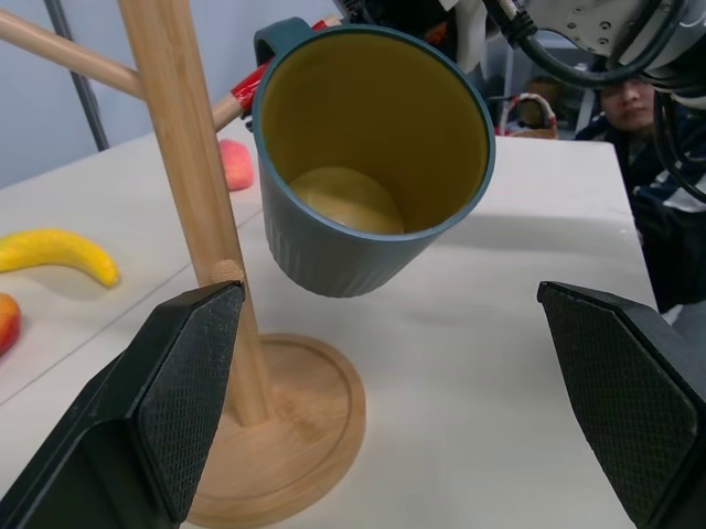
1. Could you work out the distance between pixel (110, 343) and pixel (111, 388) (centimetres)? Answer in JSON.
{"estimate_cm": 30.3}
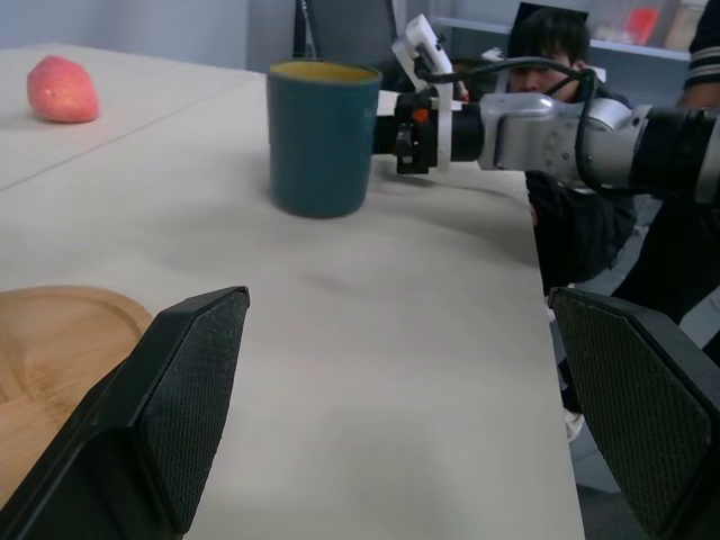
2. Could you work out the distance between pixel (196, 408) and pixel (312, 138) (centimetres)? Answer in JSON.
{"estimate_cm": 25.3}
